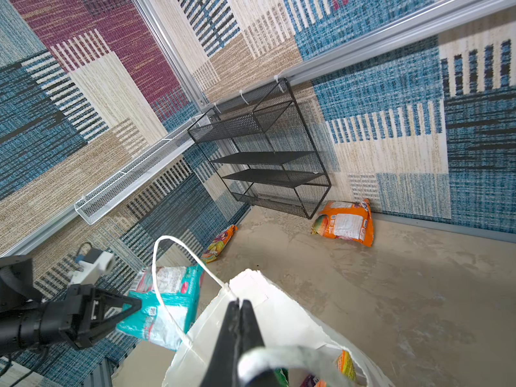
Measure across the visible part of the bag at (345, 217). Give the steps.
Physical span ~ 9.6 cm
Opposite edges: (341, 238), (349, 202)
Span in the image = sqrt((349 - 341)**2 + (238 - 202)**2) = 37 px
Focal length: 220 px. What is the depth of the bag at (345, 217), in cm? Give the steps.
Depth = focal length * physical span / span in the image = 220 * 9.6 / 37 = 57.1 cm
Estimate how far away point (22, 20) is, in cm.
51.8
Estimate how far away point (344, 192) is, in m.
0.628
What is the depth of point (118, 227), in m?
0.679
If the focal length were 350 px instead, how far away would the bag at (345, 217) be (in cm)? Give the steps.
Depth = focal length * physical span / span in the image = 350 * 9.6 / 37 = 90.8 cm
